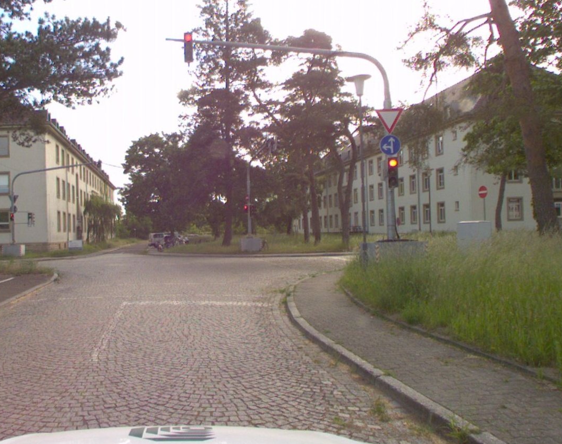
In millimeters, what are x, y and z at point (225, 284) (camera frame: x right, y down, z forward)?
(-1760, 1861, 15386)

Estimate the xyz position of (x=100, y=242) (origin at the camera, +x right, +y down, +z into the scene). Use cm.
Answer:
(-2404, 259, 6424)

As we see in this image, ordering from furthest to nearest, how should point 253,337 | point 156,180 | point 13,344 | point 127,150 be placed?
1. point 127,150
2. point 156,180
3. point 253,337
4. point 13,344

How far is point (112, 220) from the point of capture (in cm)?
6630

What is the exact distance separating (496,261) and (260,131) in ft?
105

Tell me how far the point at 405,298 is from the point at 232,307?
11.5 ft

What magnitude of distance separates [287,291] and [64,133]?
51.1 metres

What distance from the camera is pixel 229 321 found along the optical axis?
356 inches

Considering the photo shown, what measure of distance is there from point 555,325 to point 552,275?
127cm

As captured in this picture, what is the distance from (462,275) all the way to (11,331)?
7.21m

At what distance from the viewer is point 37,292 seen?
45.4ft

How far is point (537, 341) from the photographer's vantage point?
5.77 metres

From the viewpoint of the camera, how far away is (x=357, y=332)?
7.69 meters

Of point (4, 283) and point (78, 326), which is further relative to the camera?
point (4, 283)

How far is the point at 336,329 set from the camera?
26.2ft

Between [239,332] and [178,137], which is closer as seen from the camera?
[239,332]

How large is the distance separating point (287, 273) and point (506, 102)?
29.2 ft

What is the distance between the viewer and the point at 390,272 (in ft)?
34.7

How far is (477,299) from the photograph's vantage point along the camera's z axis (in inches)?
293

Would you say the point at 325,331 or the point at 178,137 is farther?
the point at 178,137

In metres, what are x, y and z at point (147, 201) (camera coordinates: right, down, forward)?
(-14.93, -2.22, 54.69)

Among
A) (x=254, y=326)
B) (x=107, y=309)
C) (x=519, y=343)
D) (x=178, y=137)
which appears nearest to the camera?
(x=519, y=343)

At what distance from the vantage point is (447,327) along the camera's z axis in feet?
23.9
